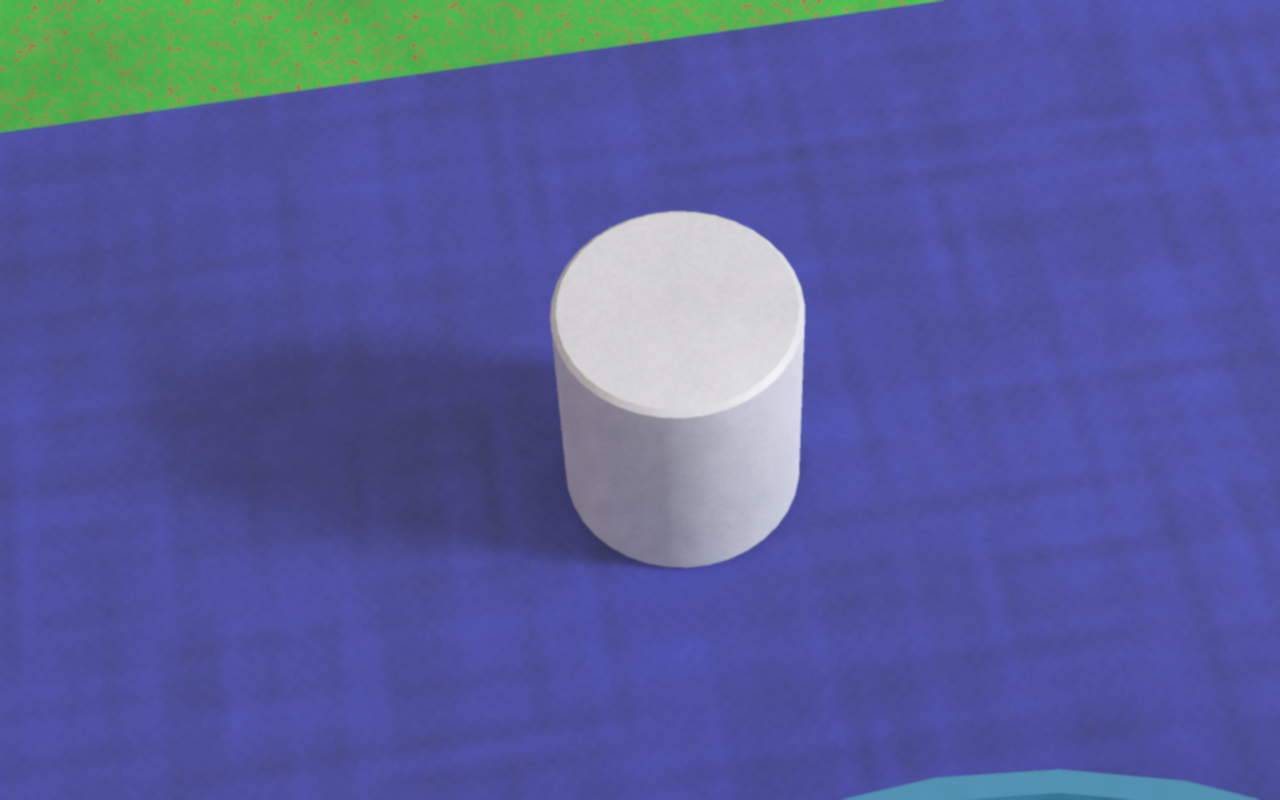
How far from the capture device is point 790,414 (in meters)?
0.353

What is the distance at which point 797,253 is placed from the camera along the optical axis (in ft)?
1.315

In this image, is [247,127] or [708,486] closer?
[708,486]

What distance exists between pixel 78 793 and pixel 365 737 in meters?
0.039

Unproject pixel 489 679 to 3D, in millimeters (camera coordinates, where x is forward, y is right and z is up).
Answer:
(361, -21, -39)

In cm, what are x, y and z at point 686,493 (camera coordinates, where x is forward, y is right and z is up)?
(35.3, 0.6, -1.3)

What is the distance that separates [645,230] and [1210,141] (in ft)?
0.352

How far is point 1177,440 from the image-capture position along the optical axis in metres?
0.380

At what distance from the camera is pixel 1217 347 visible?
38.9 centimetres

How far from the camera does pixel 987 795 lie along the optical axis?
0.303 metres

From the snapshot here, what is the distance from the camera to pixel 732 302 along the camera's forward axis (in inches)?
13.65

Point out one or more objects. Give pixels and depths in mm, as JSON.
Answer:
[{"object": "cylinder", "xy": [679, 386], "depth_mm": 339}]

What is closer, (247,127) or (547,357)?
(547,357)

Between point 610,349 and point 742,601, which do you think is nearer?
point 610,349

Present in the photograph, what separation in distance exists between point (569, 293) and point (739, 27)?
0.552 m

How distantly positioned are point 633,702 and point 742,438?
0.136 feet

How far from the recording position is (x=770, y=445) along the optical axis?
35.3 centimetres

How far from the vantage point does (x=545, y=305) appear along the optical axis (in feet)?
1.302
